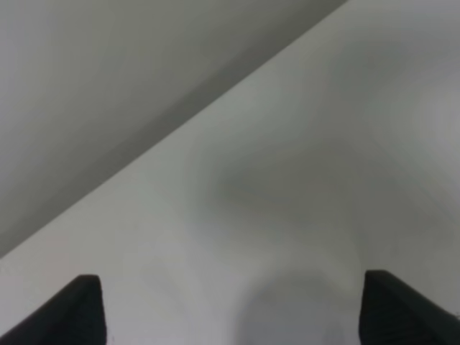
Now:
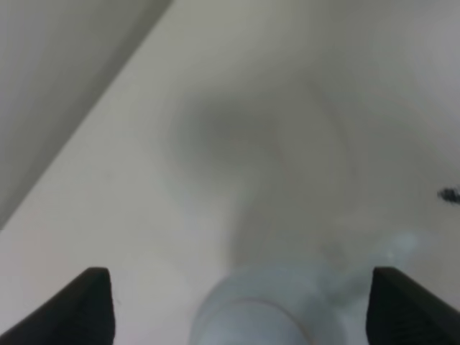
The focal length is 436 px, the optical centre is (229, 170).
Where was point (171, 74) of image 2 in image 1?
[222, 149]
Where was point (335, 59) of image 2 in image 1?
[373, 177]
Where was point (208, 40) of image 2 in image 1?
[263, 130]
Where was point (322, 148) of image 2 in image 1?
[347, 250]
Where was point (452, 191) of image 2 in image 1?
[455, 319]
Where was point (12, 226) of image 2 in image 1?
[32, 246]
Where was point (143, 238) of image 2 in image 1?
[159, 290]
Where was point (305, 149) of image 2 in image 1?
[332, 248]
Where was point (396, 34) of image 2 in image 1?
[430, 172]
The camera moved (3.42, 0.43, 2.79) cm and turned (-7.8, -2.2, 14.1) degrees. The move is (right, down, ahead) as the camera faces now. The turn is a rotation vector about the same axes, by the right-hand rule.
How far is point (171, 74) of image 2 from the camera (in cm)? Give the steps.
In image 1: (222, 149)
Lens distortion: small
Without the rotation = (222, 149) rotated by (7.8, 2.2, -14.1) degrees = (226, 90)
Disparity in x = 226 - 171 = 55 px
Pixels from centre = 226 - 229 = -3 px
Depth = (focal length * move right - pixels from centre * move ahead) / disparity = (436 * 3.42 - (-3) * 2.79) / 55 = (1491.12 - (-8.37)) / 55 = 1499.49 / 55 = 27.3 cm
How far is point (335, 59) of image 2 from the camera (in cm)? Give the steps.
In image 1: (373, 177)
Lens distortion: small
Without the rotation = (373, 177) rotated by (7.8, 2.2, -14.1) degrees = (384, 79)
Disparity in x = 384 - 335 = 49 px
Pixels from centre = 384 - 229 = 155 px
Depth = (focal length * move right - pixels from centre * move ahead) / disparity = (436 * 3.42 - 155 * 2.79) / 49 = (1491.12 - 432.45) / 49 = 1058.67 / 49 = 21.6 cm
